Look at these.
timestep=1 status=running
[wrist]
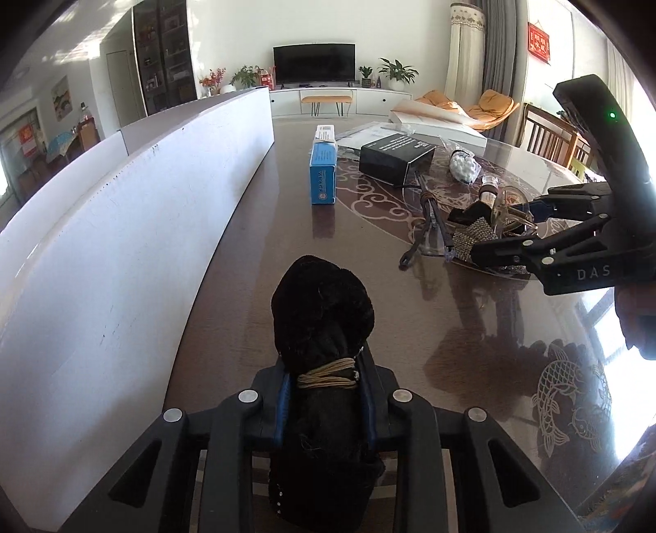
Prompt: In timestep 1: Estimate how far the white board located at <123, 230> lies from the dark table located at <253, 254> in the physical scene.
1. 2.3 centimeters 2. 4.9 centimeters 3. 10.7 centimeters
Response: 3.

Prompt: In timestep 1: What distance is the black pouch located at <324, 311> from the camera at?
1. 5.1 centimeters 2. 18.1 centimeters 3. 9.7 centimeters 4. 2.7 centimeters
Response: 3.

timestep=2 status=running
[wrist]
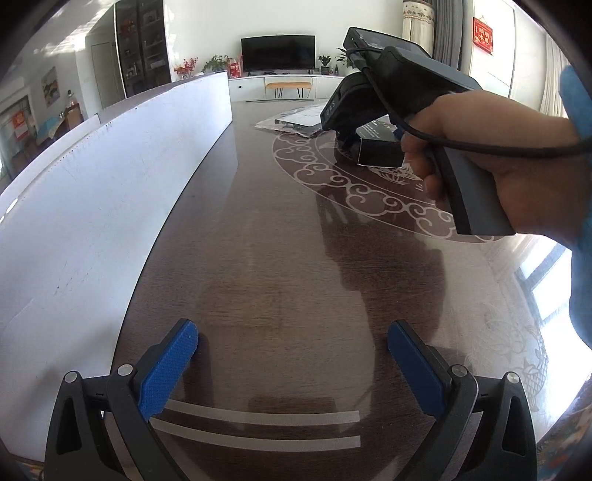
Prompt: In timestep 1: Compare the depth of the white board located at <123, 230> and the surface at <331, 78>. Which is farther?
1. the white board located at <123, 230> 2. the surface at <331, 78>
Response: 2.

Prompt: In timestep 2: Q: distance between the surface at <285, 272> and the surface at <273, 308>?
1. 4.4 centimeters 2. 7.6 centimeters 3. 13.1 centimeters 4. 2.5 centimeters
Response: 4.

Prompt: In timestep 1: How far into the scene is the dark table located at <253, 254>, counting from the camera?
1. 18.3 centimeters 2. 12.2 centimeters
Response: 1.

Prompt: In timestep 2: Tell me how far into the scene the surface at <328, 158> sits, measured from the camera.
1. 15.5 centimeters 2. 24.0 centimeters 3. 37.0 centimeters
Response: 2.

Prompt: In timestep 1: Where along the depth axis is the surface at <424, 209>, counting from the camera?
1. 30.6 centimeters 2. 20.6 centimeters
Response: 2.

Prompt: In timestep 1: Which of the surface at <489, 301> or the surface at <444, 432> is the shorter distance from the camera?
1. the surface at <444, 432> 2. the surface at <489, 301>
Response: 1.

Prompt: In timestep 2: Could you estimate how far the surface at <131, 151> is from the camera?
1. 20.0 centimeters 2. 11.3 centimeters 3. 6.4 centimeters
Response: 2.

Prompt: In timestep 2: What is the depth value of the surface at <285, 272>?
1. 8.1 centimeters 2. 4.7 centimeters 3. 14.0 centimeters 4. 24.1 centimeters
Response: 3.

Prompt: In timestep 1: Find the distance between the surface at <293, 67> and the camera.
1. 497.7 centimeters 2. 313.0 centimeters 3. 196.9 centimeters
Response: 3.

